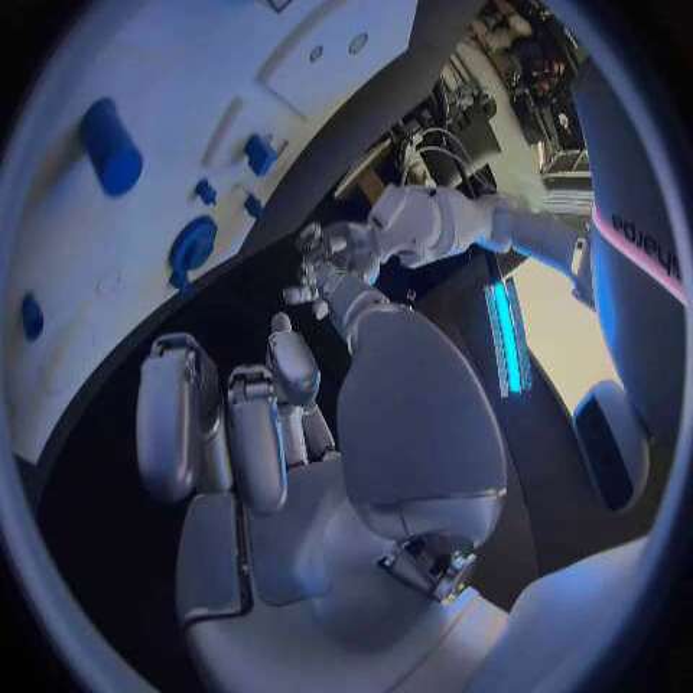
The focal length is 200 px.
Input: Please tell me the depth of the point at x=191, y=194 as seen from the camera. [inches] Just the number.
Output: 5
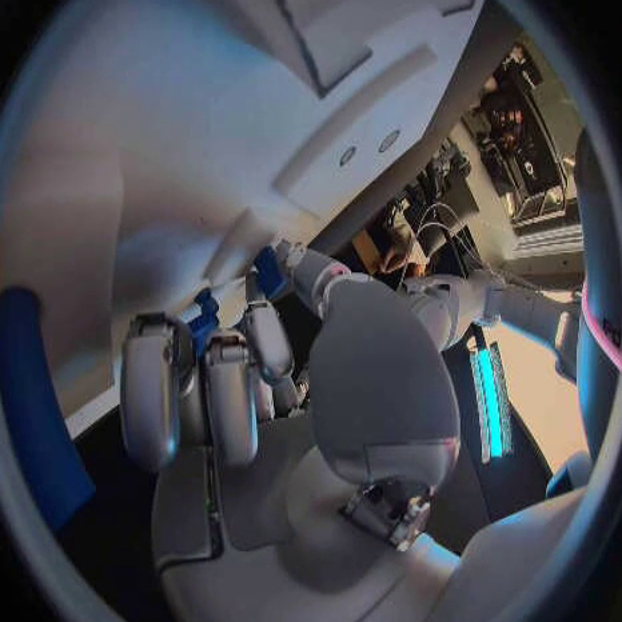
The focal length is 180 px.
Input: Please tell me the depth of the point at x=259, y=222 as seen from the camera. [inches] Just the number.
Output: 4
